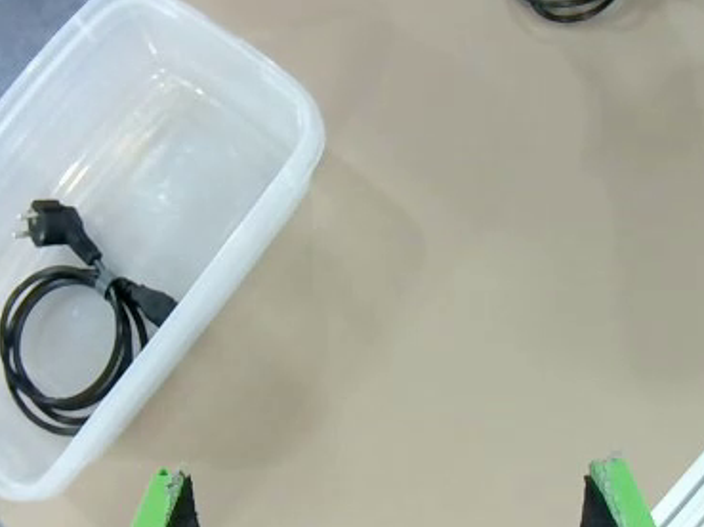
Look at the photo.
(1) Report the depth value at point (44, 251). Answer in a sentence.
Solution: From the lens, point (44, 251) is about 52.7 cm away.
(2) Checking: how far is point (20, 386) from my camera right now? Answer in a sentence.
Solution: From the viewpoint of this photo, point (20, 386) is 48.4 cm away.
(3) How far from the camera would you say point (569, 382) is? Answer in a sentence.
Solution: The camera sees point (569, 382) at a depth of 49.3 cm.
(4) What's the distance from my viewpoint to point (256, 464)? Answer in a sentence.
Solution: Looking through the camera, point (256, 464) is about 50.0 cm away.
(5) Distance from point (678, 272) to point (256, 464)? Answer in a sentence.
Solution: distance from point (256, 464) to point (678, 272) is roughly 35.9 cm
